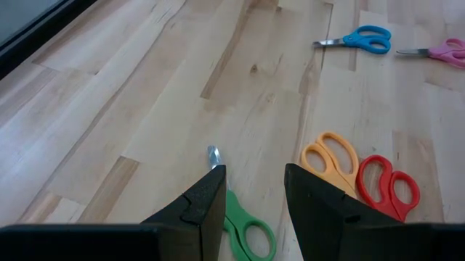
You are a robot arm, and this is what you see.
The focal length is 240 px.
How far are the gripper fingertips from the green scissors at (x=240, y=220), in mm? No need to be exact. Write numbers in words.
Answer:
One hundred seven millimetres
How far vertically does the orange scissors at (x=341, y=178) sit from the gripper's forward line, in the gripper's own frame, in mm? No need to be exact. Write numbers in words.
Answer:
Sixty-two millimetres down
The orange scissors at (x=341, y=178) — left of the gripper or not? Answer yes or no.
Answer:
No
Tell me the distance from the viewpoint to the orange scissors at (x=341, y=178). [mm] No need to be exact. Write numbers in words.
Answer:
Two hundred twenty-four millimetres
